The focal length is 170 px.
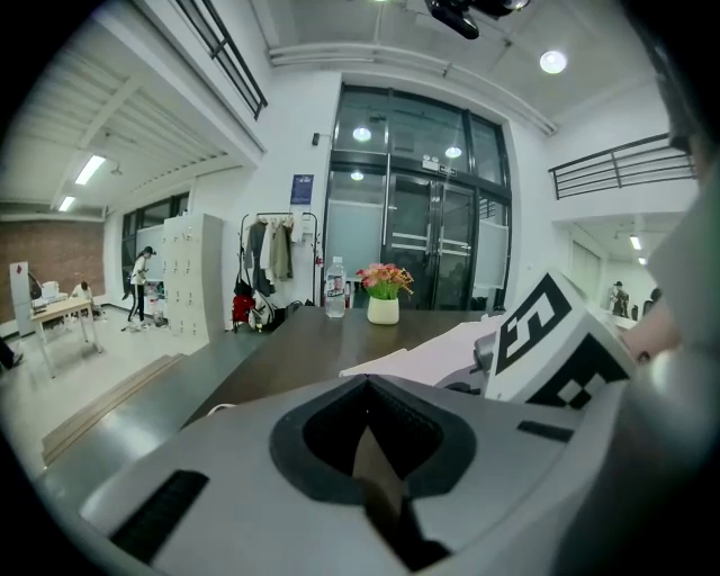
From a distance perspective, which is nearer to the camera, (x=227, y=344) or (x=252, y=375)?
(x=252, y=375)

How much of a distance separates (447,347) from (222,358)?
2363 millimetres

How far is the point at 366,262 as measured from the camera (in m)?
2.65

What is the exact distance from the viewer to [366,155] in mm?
2267

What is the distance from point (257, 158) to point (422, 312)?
2940 millimetres

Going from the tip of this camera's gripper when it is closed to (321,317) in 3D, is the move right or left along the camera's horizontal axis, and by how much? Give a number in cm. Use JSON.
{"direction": "left", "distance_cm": 14.3}

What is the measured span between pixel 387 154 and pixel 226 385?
316.2 cm

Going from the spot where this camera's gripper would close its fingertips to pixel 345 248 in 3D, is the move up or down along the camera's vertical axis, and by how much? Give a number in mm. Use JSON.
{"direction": "up", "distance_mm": 705}

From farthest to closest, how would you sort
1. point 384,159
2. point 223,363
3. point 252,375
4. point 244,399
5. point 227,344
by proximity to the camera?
point 384,159 → point 227,344 → point 223,363 → point 252,375 → point 244,399

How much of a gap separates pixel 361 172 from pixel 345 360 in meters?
2.90

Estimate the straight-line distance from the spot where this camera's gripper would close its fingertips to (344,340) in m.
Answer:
0.30

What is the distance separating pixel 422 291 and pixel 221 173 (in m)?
3.84

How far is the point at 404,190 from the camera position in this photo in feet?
8.04

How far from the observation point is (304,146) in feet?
6.46

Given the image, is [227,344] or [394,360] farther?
[227,344]

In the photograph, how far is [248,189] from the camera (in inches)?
79.28

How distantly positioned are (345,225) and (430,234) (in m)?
1.36

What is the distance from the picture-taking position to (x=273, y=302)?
7.510 feet

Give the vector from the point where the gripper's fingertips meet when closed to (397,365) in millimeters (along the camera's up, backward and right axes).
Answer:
(-75, -163, 51)

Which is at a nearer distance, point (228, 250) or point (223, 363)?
point (223, 363)

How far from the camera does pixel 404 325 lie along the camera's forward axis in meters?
0.52

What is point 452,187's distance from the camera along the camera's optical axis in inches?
97.02

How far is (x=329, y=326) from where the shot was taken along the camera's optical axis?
0.47 meters

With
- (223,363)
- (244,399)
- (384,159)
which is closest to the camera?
(244,399)

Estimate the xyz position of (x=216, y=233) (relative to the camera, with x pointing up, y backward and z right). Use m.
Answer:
(0.821, -1.952, -2.118)

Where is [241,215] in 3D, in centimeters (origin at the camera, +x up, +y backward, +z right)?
(109.5, -206.9, -178.1)

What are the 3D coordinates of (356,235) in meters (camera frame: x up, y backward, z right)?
(0.844, -2.569, -0.105)
